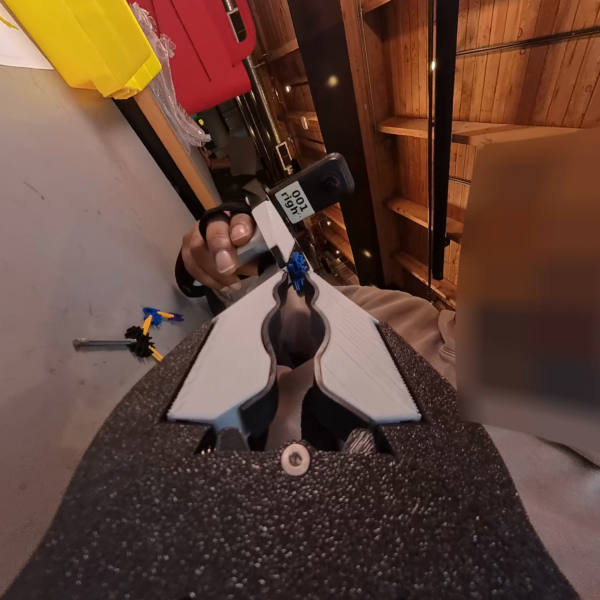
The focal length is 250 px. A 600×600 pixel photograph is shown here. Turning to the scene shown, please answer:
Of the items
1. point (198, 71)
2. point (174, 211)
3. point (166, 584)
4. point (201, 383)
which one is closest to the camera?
point (166, 584)

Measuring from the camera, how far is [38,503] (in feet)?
0.273

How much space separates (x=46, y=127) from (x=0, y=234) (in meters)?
0.150

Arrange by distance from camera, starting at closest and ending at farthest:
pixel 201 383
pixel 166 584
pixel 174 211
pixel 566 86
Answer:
1. pixel 166 584
2. pixel 201 383
3. pixel 174 211
4. pixel 566 86

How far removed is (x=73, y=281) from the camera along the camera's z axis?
146 millimetres

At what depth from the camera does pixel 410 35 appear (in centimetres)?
286.0

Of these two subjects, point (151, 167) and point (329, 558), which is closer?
point (329, 558)

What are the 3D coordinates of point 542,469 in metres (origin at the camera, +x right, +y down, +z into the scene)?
(0.206, 0.144, 0.213)

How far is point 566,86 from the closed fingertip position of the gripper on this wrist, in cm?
314.5

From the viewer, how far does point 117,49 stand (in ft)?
0.905

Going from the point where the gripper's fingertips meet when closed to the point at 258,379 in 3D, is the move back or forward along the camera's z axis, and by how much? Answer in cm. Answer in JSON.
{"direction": "back", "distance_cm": 7.9}

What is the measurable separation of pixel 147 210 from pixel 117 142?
0.398 feet

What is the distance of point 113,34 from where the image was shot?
269 mm

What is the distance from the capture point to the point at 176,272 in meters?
0.266

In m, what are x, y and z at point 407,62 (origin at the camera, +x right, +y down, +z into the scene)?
(1.312, -2.893, 3.069)

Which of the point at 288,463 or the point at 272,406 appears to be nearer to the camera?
the point at 288,463

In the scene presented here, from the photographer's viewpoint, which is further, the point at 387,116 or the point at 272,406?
the point at 387,116

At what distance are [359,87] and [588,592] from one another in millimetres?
4546

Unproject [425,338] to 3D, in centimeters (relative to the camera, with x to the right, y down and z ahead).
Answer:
(16.8, 5.1, 33.6)

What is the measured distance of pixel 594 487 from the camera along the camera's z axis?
0.201 meters

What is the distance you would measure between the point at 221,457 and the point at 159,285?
23.5 cm

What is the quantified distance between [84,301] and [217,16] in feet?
3.134

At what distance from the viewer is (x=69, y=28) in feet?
0.852

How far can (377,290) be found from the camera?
42.3 cm

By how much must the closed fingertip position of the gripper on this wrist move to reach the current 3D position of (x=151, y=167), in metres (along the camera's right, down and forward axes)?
(-0.268, -0.224, 0.300)

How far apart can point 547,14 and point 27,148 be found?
10.656 ft

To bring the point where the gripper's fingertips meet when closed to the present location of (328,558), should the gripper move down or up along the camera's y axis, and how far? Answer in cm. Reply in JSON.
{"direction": "down", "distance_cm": 5.5}
